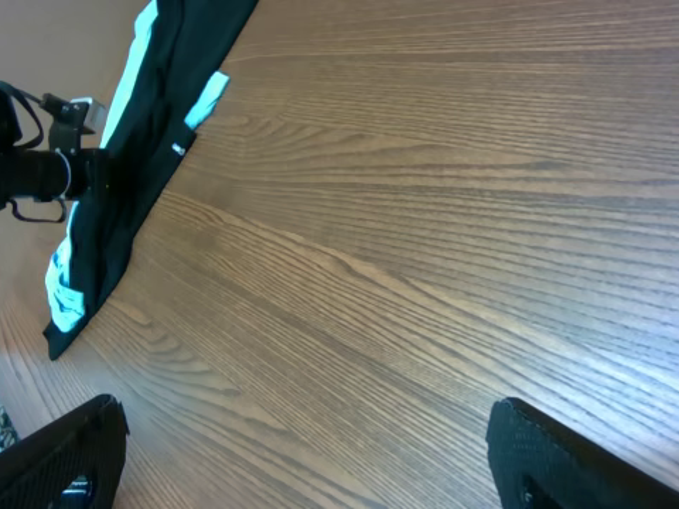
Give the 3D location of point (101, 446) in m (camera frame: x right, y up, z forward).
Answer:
(-0.044, -0.035, 0.081)

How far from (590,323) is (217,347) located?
0.345 meters

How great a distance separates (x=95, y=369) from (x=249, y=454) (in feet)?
0.989

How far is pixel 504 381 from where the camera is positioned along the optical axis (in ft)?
1.067

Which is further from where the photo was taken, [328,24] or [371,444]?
[328,24]

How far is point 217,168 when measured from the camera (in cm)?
57.8

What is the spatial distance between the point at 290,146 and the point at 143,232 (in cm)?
26.4

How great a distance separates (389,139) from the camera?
17.44 inches

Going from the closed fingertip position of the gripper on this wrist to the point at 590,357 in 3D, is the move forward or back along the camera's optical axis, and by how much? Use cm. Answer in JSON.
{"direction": "forward", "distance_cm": 20.8}

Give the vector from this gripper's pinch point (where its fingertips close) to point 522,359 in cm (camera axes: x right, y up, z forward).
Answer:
(13.2, -3.8, 22.9)

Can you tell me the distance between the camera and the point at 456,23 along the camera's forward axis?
443mm

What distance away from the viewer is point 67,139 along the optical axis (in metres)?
0.548

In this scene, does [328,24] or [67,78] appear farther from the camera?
[67,78]

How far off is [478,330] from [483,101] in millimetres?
197

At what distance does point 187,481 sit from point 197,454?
0.027m

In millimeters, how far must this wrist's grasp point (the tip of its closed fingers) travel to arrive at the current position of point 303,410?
325

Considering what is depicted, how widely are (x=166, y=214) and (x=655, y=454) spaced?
56.2 cm

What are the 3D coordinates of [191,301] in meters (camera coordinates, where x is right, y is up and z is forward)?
(-0.173, -0.055, 0.527)

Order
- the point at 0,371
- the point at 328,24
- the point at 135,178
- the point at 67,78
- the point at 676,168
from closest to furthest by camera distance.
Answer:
the point at 676,168 < the point at 328,24 < the point at 135,178 < the point at 0,371 < the point at 67,78

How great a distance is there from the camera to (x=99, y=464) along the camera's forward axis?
0.265 feet

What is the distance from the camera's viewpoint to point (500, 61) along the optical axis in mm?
405

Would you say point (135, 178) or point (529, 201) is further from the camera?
point (135, 178)

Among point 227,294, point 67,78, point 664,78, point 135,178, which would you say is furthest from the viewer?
point 67,78

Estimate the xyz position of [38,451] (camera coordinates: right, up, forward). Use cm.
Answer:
(-4.4, -2.9, 6.4)

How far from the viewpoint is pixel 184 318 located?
0.524 meters

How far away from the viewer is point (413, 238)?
0.397m

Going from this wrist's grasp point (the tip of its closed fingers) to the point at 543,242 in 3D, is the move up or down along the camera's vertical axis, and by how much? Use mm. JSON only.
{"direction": "up", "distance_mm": 43}
